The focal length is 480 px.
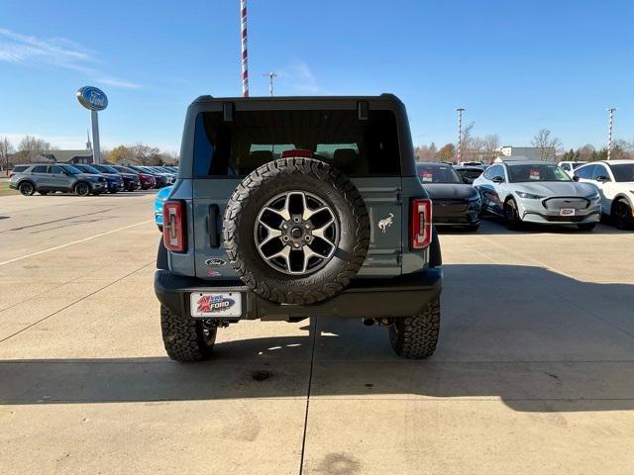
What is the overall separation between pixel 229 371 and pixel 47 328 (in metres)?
2.17

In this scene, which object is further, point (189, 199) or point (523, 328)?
point (523, 328)

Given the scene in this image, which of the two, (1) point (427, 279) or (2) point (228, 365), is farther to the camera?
(2) point (228, 365)

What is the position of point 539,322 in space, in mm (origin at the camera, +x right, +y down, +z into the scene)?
(2197, 837, 4758)

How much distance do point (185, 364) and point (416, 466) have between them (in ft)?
6.73

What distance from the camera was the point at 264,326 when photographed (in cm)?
474

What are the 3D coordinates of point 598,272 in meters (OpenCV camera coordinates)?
(3.98, 0.50, 6.79)

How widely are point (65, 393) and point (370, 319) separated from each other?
2.20 meters

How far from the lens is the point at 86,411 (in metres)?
3.11

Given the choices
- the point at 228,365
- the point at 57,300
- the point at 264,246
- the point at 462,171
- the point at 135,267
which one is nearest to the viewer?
the point at 264,246

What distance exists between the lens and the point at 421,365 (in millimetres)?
3773

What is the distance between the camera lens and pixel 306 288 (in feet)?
9.46

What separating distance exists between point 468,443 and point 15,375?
129 inches

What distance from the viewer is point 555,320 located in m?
4.81

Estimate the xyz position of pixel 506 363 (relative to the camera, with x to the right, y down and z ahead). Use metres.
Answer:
(1.50, 1.00, 3.80)

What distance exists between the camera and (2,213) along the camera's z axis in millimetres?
15992

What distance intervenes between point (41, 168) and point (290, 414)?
88.3 ft

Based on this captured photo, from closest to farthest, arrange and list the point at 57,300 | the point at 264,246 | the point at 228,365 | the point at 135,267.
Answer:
the point at 264,246 < the point at 228,365 < the point at 57,300 < the point at 135,267

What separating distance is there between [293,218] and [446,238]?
25.3ft

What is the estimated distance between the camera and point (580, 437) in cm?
275

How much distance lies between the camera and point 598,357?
12.7ft

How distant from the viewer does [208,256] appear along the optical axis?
3152 mm

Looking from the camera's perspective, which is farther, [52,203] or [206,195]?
[52,203]
